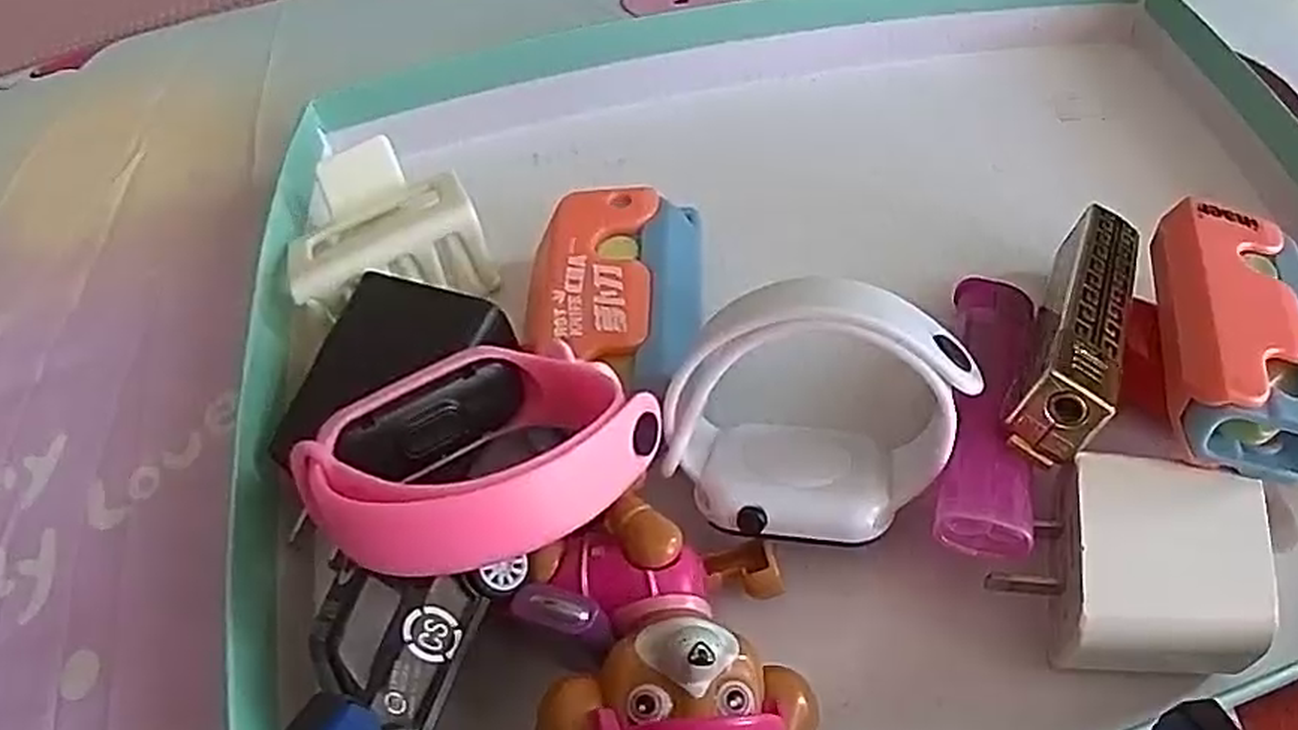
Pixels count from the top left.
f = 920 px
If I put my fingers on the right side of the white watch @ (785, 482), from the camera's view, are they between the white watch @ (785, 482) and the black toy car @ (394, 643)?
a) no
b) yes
a
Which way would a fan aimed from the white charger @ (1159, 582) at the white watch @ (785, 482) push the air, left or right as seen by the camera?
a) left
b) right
a
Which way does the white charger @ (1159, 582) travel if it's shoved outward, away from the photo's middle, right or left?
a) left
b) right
b
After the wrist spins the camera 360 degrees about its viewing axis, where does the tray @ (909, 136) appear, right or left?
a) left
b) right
b
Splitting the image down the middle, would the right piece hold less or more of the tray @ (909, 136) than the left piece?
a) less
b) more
b
